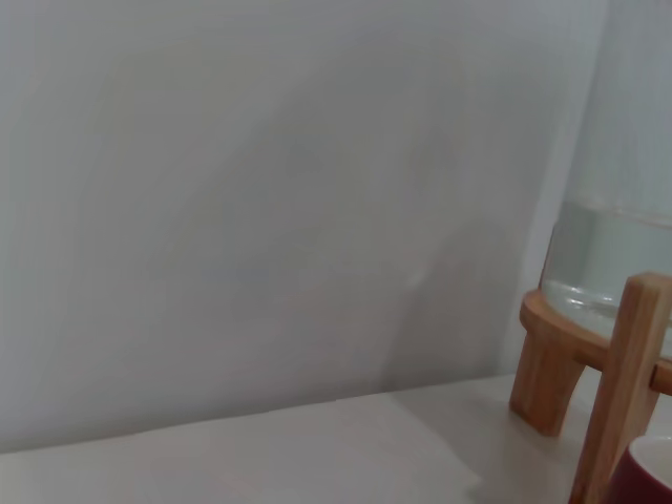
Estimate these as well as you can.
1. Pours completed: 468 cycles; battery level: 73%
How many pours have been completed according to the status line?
468 cycles
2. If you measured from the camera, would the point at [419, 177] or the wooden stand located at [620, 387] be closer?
The wooden stand located at [620, 387]
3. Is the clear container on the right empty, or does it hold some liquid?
It is partly filled with a clear liquid.
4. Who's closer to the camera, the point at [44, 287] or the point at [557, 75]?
The point at [44, 287]
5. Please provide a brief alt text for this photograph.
Glass container on wooden support beside a pale wall
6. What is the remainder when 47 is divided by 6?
The remainder is 5
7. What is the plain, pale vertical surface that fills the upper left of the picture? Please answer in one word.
Wall
